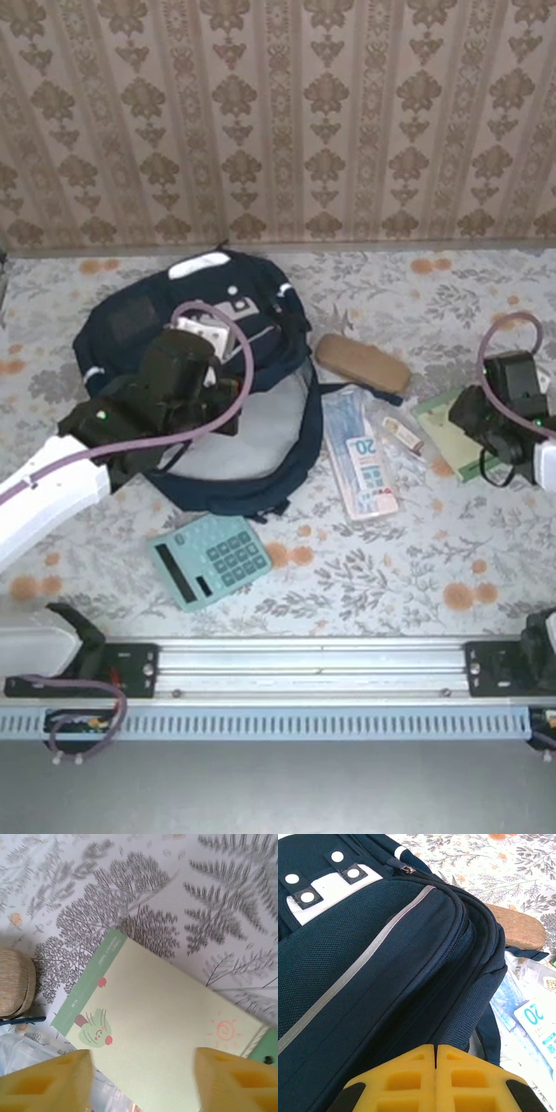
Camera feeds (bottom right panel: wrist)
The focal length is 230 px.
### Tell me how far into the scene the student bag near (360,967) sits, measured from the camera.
approx. 17.1 cm

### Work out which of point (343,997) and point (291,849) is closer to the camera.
point (343,997)

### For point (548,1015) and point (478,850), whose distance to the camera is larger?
point (478,850)

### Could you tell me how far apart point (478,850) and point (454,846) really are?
approx. 4.8 cm

